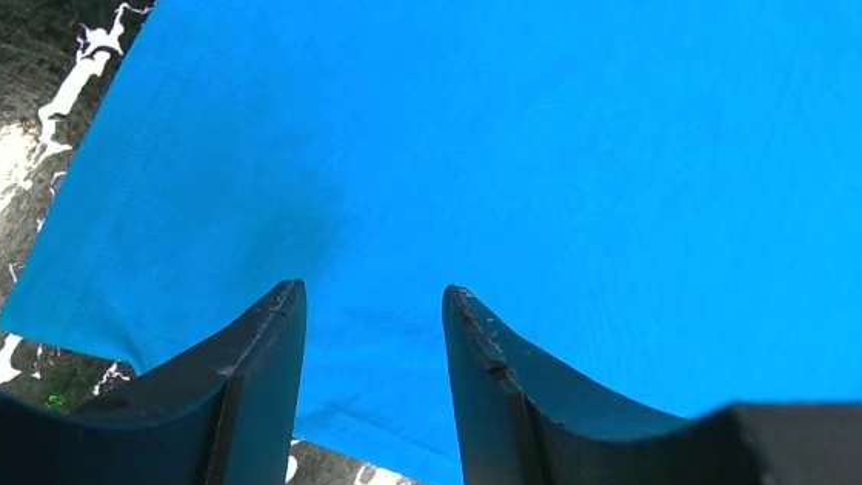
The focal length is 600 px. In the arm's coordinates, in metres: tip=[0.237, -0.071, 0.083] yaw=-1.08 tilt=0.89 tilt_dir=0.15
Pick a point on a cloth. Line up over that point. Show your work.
Cloth: at (556, 82)
Spot straight below the gripper: (297, 269)
Gap right in the picture: about 0.113 m
Gap up in the picture: about 0.077 m
Picture right, in the arm's axes = (cos(yaw), sin(yaw)) = (cos(-1.08), sin(-1.08)) = (0.471, -0.882)
Picture up, in the arm's axes = (-sin(yaw), cos(yaw)) = (0.882, 0.471)
Move = gap right * picture right + gap up * picture up = 0.113 * (0.471, -0.882) + 0.077 * (0.882, 0.471) = (0.121, -0.063) m
Target = tip + move = (0.237, -0.071) + (0.121, -0.063) = (0.358, -0.134) m
Distance to move = sqrt(0.121^2 + (-0.063)^2) = 0.136 m
Lined up to begin with (within 0.02 m)? 0.136 >= 0.02, so no
